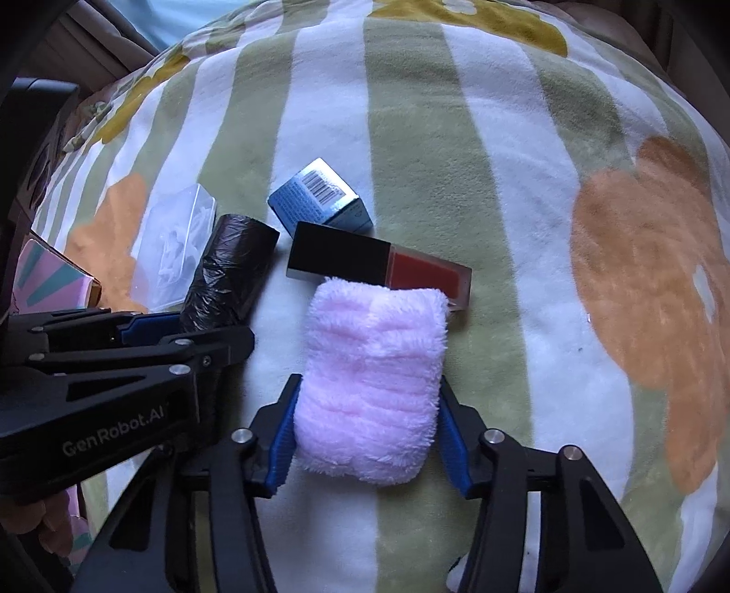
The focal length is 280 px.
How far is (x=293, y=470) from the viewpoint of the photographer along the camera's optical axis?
4.51 inches

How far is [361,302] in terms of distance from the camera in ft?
0.32

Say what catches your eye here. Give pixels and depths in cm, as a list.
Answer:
- pink cloth [372, 383]: 8.9 cm
- lip-gloss tube [378, 266]: 11.3 cm

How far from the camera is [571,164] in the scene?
0.13 metres

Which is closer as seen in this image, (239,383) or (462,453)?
(462,453)

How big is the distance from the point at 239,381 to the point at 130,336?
64 mm

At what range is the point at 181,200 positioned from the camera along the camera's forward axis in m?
0.17

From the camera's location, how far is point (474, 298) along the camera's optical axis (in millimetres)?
131

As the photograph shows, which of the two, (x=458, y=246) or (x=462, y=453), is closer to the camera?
(x=462, y=453)

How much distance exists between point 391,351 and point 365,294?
2.3 cm

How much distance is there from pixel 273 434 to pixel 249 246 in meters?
0.10

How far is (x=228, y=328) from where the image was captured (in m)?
0.12

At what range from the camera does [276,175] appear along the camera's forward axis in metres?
0.17

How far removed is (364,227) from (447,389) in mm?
91

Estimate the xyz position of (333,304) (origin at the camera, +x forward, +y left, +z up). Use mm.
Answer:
(101, 12, 2)

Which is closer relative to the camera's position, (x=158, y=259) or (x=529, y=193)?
(x=529, y=193)

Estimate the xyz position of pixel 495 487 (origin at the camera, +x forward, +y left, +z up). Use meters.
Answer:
(0.056, -0.034, -0.045)

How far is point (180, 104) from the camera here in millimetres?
208
